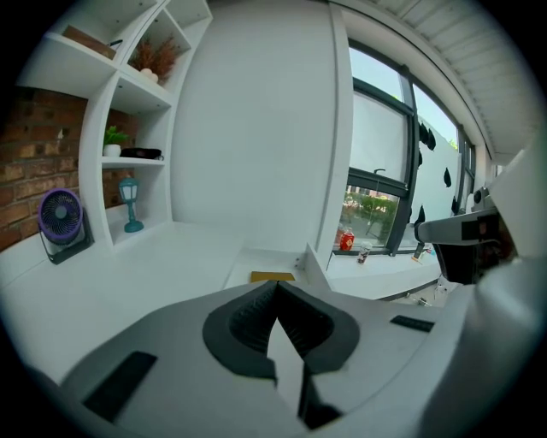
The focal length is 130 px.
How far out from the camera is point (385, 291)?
72.1 centimetres

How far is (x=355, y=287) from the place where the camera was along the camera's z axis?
0.789m

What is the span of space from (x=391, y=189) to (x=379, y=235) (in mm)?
481

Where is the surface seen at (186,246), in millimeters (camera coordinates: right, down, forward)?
(-264, 89, 336)

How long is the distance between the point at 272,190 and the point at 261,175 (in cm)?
8.5

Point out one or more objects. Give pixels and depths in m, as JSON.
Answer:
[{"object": "tan block", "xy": [272, 276], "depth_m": 0.420}]

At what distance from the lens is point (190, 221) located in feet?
2.018

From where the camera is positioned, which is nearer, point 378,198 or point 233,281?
point 233,281

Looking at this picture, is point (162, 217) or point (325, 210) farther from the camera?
point (325, 210)

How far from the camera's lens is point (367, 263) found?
92.2cm

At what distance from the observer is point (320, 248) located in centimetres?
70.4

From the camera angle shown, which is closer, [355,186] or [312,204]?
[312,204]

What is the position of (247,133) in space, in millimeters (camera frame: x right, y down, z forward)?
(-128, -391, 529)

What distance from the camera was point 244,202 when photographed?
24.26 inches

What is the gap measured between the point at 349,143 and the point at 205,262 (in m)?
0.794

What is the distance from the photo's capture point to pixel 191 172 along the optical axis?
551 millimetres

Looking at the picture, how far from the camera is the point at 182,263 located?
0.265 m

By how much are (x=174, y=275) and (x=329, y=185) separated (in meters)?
0.698
